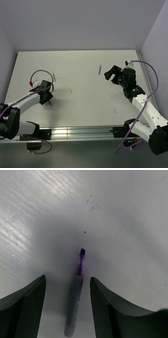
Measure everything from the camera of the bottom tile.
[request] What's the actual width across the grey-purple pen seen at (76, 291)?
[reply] 1.1 cm
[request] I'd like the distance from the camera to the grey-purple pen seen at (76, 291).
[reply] 15.5 cm
